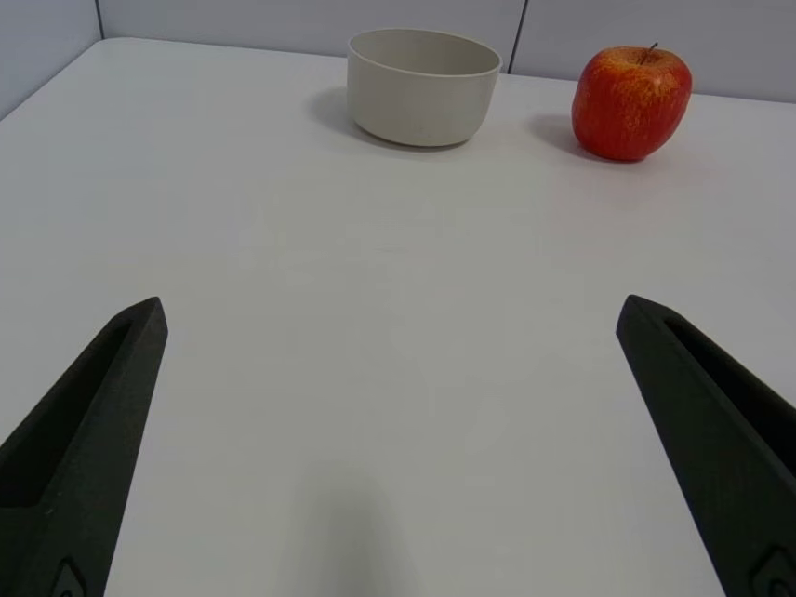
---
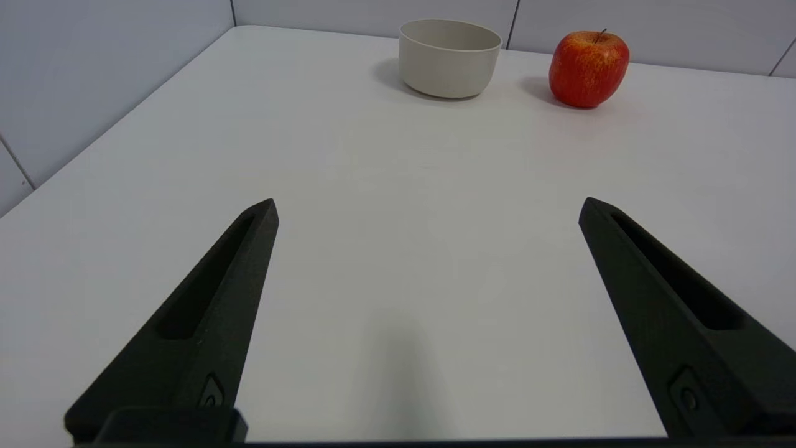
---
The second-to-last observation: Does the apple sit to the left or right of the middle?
Right.

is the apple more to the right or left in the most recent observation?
Right.

